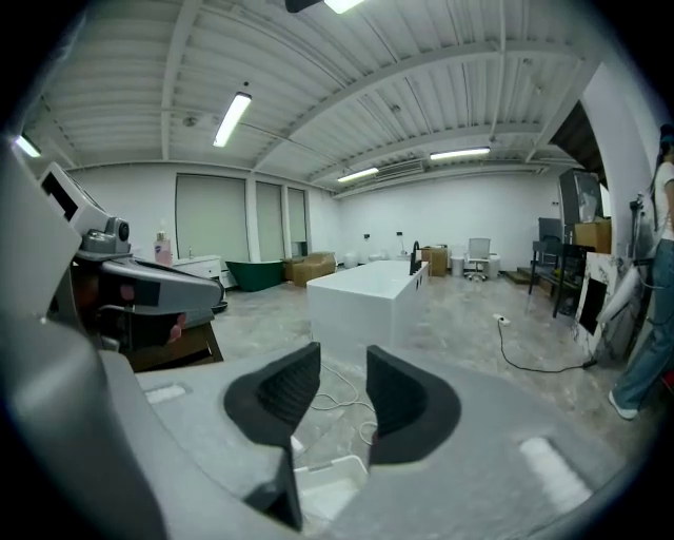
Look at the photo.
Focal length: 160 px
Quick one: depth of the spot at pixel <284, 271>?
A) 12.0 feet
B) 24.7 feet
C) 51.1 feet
A
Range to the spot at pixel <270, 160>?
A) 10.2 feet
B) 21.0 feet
A
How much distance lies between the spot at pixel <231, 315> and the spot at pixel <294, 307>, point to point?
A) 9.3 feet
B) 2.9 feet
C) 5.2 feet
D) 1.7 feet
B
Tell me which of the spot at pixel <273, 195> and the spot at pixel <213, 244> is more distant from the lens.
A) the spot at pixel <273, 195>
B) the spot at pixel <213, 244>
A
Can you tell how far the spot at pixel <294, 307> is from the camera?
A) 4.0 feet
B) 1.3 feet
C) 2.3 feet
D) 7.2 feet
D
